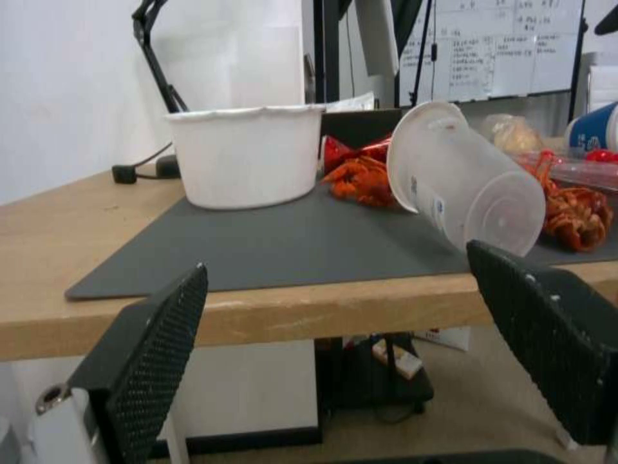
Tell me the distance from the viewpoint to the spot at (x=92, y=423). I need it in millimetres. Roughly 63 mm from the viewpoint.
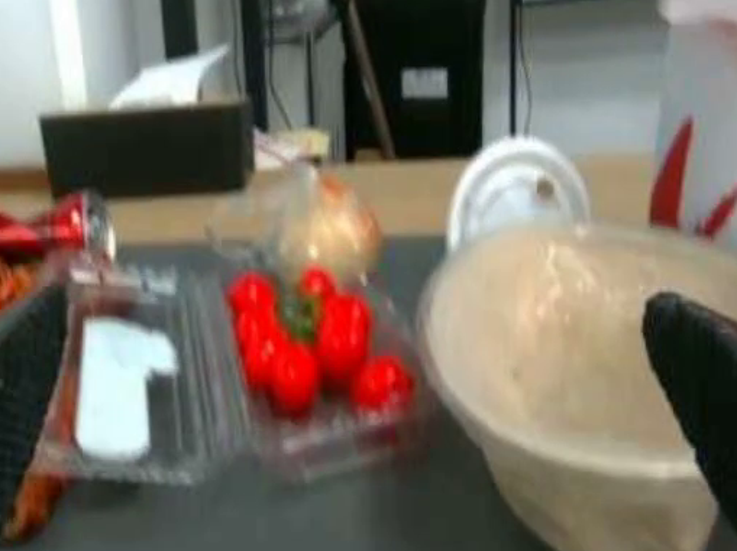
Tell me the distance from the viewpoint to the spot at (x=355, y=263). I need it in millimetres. Roughly 526 mm from the viewpoint.
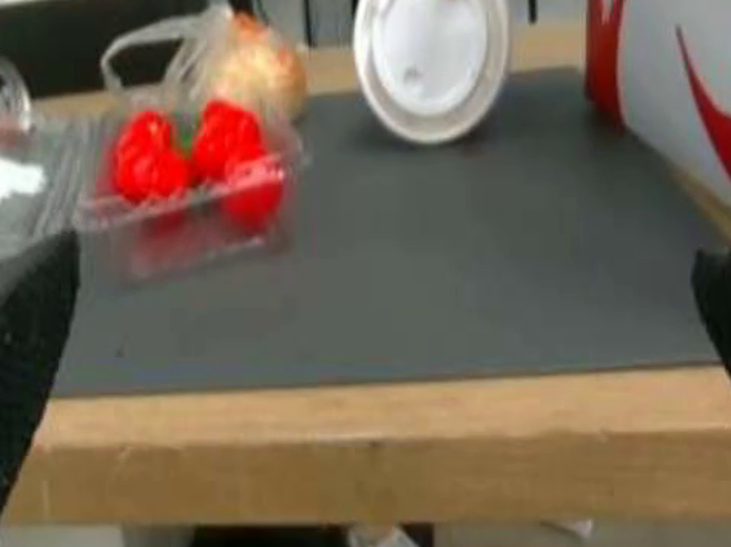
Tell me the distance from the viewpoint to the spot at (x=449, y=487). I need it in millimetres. Roughly 202 mm from the viewpoint.
